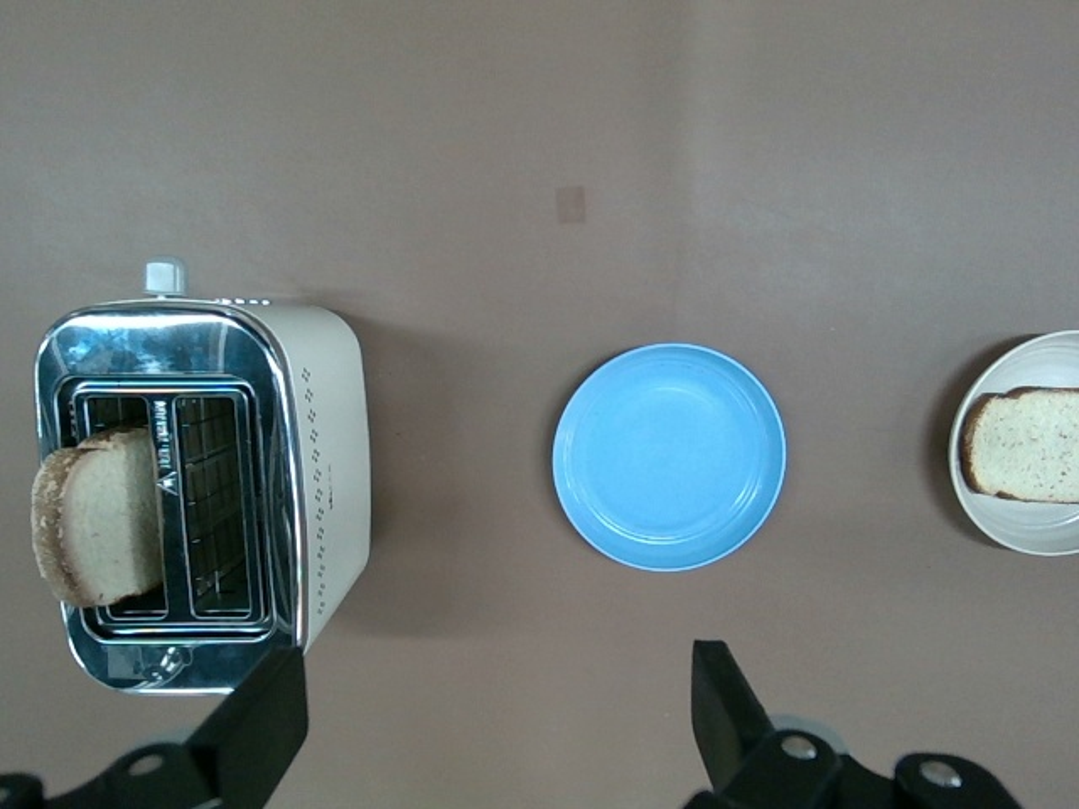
> Relative to the toaster, is steering to the right a move toward or away from it?
away from
> If the toaster were pushed a little toward the left edge of the frame, would it get farther from the centre?
yes
